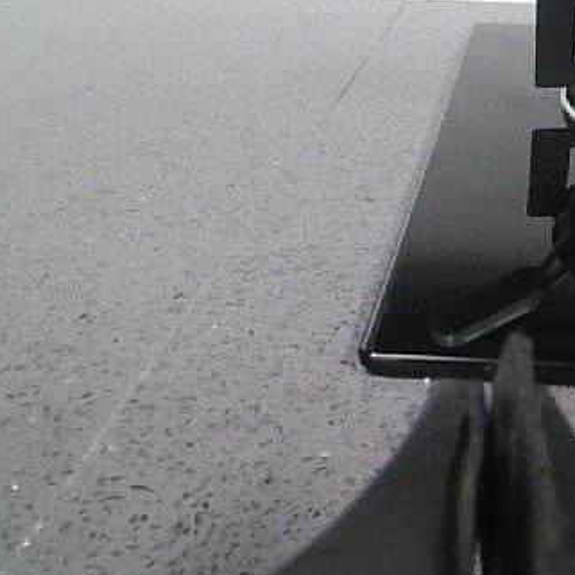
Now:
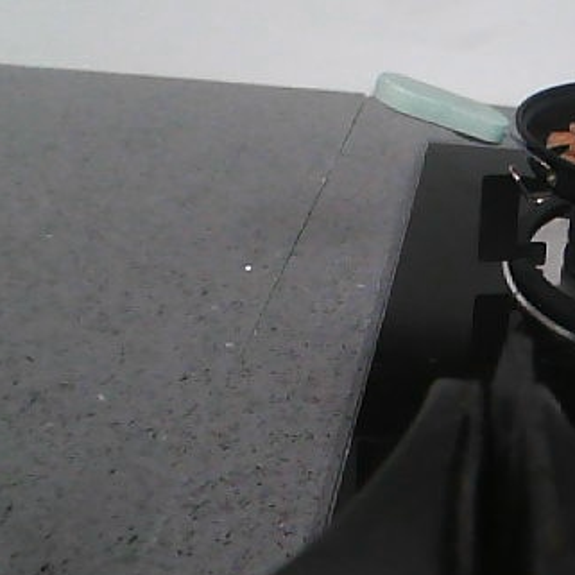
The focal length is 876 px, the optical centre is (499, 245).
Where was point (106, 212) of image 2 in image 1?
[147, 78]
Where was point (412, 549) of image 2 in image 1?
on the gripper
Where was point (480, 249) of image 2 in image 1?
[537, 73]
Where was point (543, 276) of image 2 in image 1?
out of view
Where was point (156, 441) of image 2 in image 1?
[201, 230]
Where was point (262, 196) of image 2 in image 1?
[305, 66]
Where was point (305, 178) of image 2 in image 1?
[349, 53]
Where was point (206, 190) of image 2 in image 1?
[248, 63]
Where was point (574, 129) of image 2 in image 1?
out of view
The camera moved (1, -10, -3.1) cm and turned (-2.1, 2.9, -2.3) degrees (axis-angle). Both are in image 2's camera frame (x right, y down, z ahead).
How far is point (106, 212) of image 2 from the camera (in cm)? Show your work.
Match in image 1: (147, 78)
Lens distortion: small
Without the rotation = (147, 78) rotated by (2.1, -2.9, 2.3) degrees = (99, 25)
Parallax in y = 25 - 212 = -187 px
Pixels from centre = 25 - 245 = -220 px
Depth = (focal length × move down - pixels from centre × move ahead) / parallax = (876 × (-10) - (-220) × (-3.1)) / (-187) = (-8760 - 682) / (-187) = -9442 / (-187) = 50.5 cm
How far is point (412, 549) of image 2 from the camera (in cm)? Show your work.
Match in image 1: it moves with the camera, so can't triangulate
Estimated depth ≈ 7.5 cm
